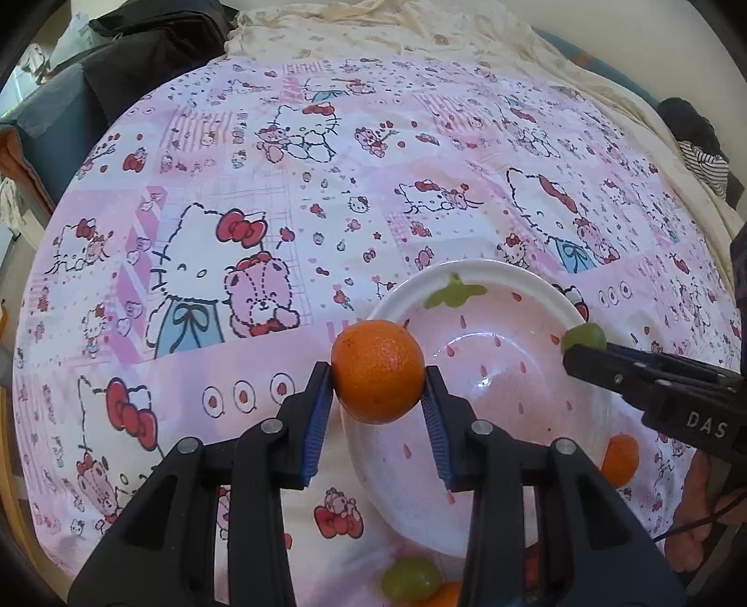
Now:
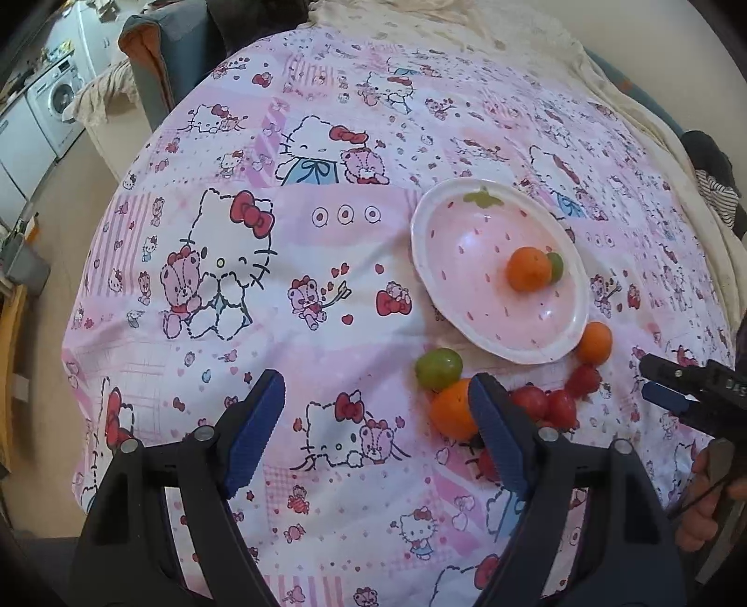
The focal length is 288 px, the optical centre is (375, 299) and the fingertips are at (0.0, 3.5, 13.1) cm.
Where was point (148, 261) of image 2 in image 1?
[63, 467]
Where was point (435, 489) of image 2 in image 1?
out of view
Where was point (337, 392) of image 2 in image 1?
out of view
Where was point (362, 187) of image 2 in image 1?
[259, 342]
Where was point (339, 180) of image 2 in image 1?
[224, 337]
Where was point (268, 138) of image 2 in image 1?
[135, 269]
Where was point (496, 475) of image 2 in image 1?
out of view
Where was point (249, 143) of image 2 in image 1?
[111, 287]
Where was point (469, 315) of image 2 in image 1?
[450, 497]
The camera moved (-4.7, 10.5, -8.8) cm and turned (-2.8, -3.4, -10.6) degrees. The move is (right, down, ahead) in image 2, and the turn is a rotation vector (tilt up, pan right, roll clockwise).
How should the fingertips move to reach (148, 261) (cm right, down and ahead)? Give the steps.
Match in image 1: (63, 467)
Lens distortion: too large to triangulate
Estimated depth ≈ 18.5 cm
Right of the camera ≈ -19.1 cm
Down from the camera ≈ -3.2 cm
Offset = (right, down, depth) − fingertips = (-19.1, -3.2, 18.5) − (0.0, 3.5, 13.1) = (-19.1, -6.7, 5.4) cm
Between the fingers? no
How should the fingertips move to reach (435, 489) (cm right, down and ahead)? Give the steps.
Match in image 1: out of view, so can't triangulate
Estimated depth ≈ 16.2 cm
Right of the camera ≈ 4.1 cm
Down from the camera ≈ 12.9 cm
Offset = (right, down, depth) − fingertips = (4.1, 12.9, 16.2) − (0.0, 3.5, 13.1) = (4.1, 9.4, 3.1) cm
Between the fingers? no
